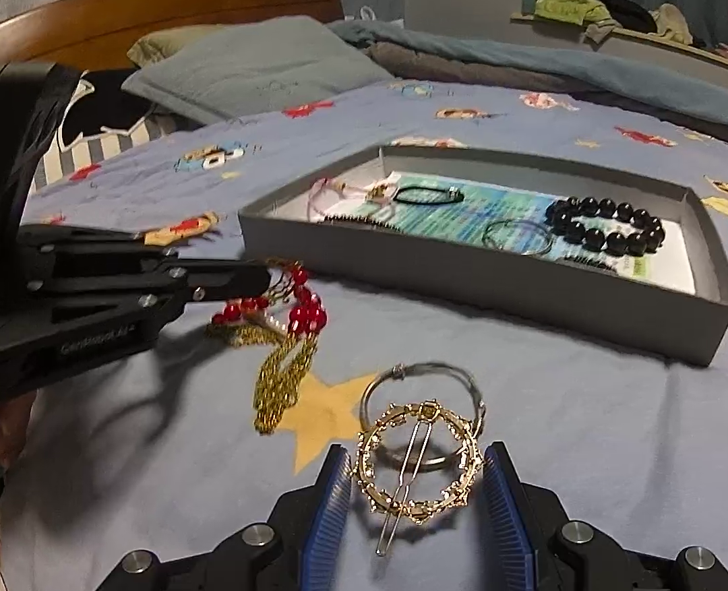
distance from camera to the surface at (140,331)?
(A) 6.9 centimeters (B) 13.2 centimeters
(B) 13.2 centimeters
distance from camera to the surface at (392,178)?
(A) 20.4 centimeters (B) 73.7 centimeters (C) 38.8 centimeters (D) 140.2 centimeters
(C) 38.8 centimeters
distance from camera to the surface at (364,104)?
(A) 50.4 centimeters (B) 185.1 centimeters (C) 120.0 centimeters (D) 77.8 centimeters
(D) 77.8 centimeters
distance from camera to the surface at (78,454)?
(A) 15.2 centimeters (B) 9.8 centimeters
(A) 15.2 centimeters
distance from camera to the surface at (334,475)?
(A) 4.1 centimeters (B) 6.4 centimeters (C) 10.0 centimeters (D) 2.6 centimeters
(C) 10.0 centimeters
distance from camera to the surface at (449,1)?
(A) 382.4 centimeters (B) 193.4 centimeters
(B) 193.4 centimeters
